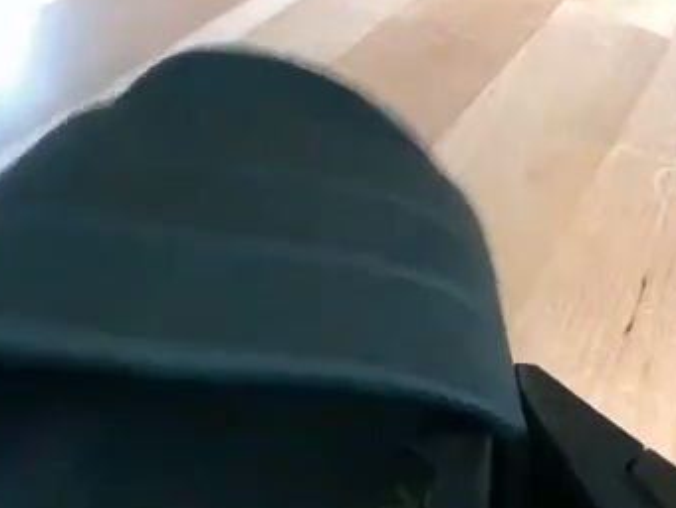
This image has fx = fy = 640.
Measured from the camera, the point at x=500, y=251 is 18.1 cm away.
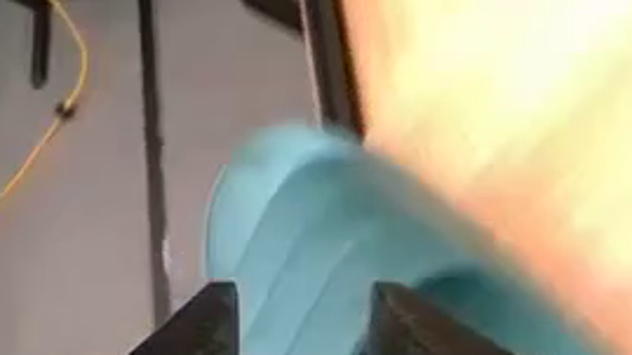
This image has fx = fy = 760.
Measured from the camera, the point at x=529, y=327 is 22.4 cm away.
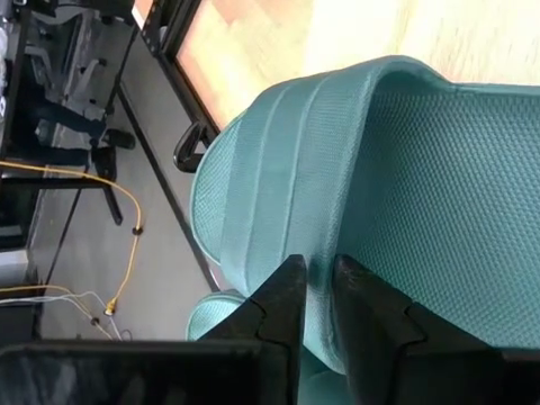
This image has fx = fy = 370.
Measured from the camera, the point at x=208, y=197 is 18.5 cm away.
